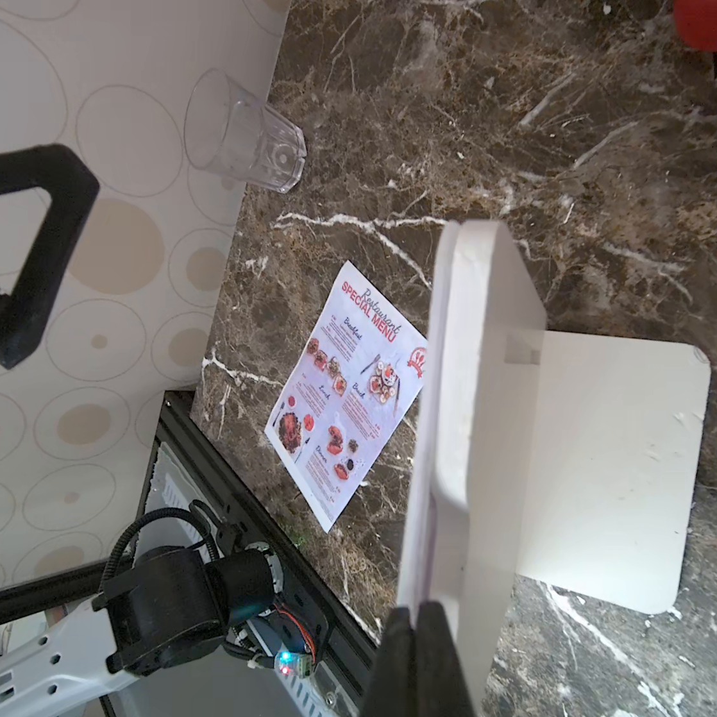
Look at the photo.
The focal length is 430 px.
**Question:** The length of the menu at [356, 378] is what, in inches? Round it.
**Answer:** 8

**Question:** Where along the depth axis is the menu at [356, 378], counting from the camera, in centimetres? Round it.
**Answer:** 40

